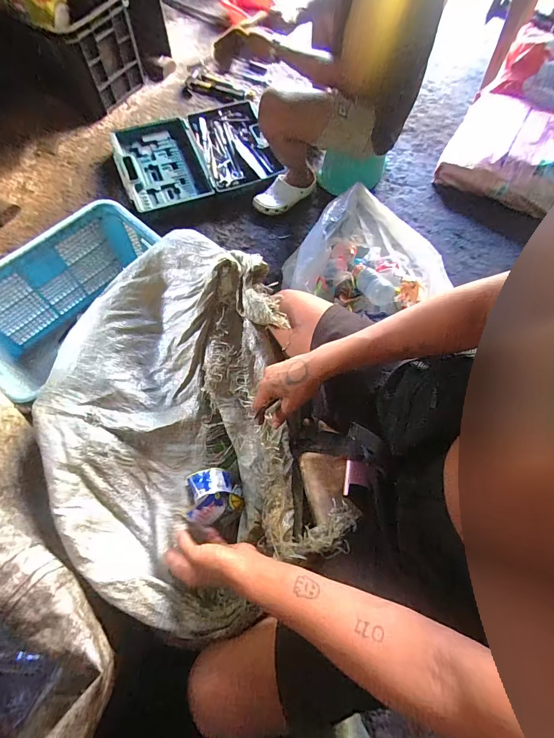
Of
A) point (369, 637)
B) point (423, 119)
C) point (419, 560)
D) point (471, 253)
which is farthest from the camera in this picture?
point (423, 119)

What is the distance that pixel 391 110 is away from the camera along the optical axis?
1.132 meters

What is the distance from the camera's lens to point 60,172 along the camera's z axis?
1.361 meters

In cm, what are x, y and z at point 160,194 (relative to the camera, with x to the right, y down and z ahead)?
(-44.7, -67.1, 133.3)

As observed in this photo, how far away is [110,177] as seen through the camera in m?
1.408

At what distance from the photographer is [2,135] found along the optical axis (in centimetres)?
156.3

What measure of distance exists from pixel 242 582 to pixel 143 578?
179mm

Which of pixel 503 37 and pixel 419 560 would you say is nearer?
pixel 419 560

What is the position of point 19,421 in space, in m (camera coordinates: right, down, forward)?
(-0.509, 0.103, 0.685)

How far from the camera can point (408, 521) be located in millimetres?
476

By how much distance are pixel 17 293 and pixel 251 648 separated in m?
1.018

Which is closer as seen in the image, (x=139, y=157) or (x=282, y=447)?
(x=282, y=447)

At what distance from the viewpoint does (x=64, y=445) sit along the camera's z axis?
592 millimetres

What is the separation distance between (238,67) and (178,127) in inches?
16.21

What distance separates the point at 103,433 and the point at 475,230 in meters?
1.405

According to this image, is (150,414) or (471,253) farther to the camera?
(471,253)

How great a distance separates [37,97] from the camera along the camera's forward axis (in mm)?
1462

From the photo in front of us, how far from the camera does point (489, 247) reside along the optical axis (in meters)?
1.263

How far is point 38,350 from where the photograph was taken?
43.37 inches

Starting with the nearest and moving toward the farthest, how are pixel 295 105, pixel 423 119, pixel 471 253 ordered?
pixel 295 105 → pixel 471 253 → pixel 423 119

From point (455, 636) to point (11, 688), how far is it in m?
0.968

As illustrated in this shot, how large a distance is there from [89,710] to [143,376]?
0.489 meters

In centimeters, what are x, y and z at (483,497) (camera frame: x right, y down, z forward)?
(26.0, 16.2, 43.8)
